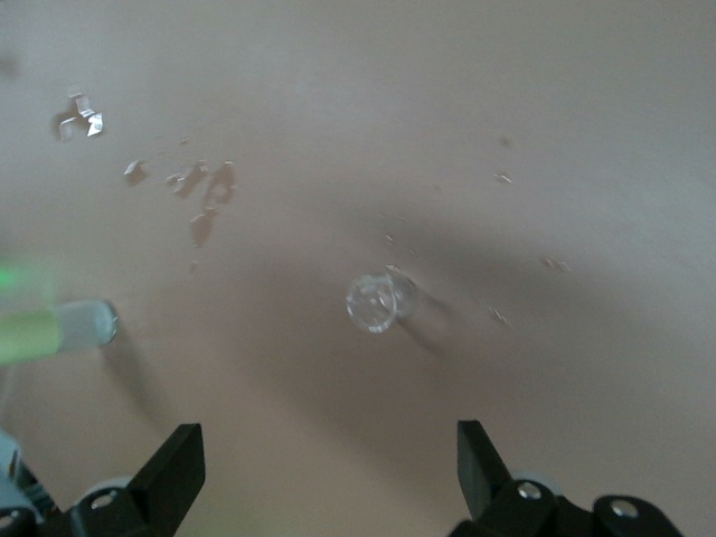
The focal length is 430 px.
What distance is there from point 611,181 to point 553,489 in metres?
0.277

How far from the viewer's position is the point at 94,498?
10.2cm

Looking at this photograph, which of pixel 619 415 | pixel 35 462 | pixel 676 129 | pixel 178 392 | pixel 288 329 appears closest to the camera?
pixel 676 129

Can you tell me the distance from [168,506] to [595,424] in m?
0.366

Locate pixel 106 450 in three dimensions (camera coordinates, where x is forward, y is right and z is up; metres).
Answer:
(0.722, -0.428, -0.304)

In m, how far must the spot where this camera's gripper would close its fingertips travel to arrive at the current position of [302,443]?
0.395

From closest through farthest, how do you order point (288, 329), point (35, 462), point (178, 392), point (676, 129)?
1. point (676, 129)
2. point (288, 329)
3. point (178, 392)
4. point (35, 462)

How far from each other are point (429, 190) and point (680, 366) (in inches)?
10.15

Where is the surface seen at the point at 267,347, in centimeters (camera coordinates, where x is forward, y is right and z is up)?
(53.9, -11.5, -9.6)

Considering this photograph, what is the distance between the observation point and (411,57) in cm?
42.6

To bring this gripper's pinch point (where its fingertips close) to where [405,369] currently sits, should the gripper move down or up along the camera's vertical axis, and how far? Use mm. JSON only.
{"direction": "down", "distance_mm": 44}

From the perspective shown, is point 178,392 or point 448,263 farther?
point 178,392

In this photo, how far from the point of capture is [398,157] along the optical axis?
439 mm

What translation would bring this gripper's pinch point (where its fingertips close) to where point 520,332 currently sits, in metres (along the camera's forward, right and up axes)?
(0.233, 0.158, 0.002)

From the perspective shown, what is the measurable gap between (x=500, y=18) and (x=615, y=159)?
0.162 meters

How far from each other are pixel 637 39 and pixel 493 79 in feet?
0.364

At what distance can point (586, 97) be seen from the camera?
35.8 centimetres

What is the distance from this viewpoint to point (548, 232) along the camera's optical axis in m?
0.379

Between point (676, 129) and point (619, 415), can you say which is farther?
point (619, 415)

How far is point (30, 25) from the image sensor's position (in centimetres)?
74.0

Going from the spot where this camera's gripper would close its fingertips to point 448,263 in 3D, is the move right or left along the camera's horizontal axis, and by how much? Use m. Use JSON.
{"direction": "right", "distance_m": 0.096}

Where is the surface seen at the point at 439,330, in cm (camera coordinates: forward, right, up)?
(43.3, 7.8, -6.0)

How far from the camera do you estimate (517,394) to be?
401mm

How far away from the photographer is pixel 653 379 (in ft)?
1.148

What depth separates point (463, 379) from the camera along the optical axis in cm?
42.5

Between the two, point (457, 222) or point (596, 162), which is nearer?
point (596, 162)

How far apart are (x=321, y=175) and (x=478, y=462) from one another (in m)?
0.404
